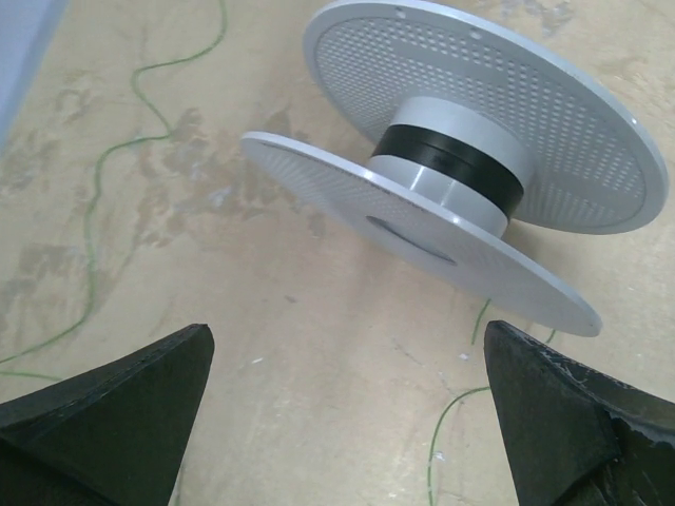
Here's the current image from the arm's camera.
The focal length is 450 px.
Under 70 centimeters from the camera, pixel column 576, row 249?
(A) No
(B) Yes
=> (B)
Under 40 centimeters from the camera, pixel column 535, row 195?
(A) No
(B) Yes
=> (B)
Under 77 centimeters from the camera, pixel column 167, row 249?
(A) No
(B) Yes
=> (B)
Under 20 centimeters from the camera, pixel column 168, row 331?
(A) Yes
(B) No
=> (B)
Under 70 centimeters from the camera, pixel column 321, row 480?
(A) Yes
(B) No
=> (A)
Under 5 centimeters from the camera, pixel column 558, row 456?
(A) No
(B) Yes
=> (A)
